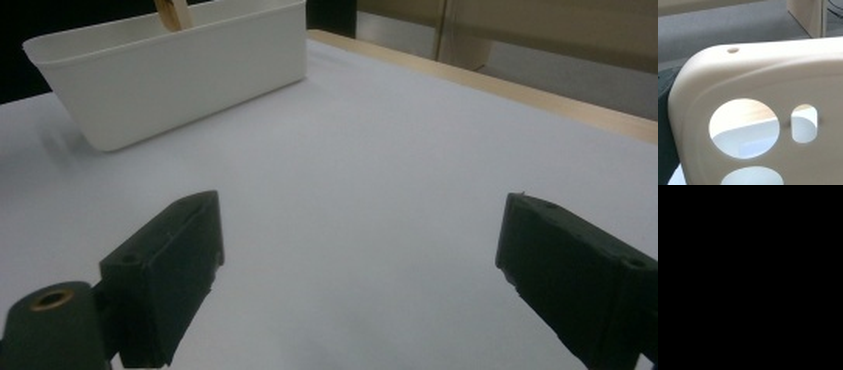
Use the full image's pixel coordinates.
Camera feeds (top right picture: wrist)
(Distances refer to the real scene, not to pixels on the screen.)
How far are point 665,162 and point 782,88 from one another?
3.6cm

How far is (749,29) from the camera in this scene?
2121mm

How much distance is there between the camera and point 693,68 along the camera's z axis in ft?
0.25

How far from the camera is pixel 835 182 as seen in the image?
9.1 cm

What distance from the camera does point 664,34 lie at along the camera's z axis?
7.158 feet

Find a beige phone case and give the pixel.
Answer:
(814, 126)

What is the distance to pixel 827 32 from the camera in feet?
6.31

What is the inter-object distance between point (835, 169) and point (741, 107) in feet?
1.24

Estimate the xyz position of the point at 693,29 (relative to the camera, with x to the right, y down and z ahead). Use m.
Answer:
(-0.388, -0.437, 2.201)

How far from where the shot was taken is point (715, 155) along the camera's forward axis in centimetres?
8.7

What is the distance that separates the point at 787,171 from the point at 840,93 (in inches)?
1.09

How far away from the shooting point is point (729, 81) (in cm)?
7.6

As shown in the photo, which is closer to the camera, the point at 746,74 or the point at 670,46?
the point at 746,74

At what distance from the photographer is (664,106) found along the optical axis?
83 millimetres

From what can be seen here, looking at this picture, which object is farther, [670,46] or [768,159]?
[670,46]

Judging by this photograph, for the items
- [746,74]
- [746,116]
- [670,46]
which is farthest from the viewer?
[670,46]

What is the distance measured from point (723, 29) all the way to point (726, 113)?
1769mm

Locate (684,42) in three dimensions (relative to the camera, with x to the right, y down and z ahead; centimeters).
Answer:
(-41.3, -32.2, 205.1)
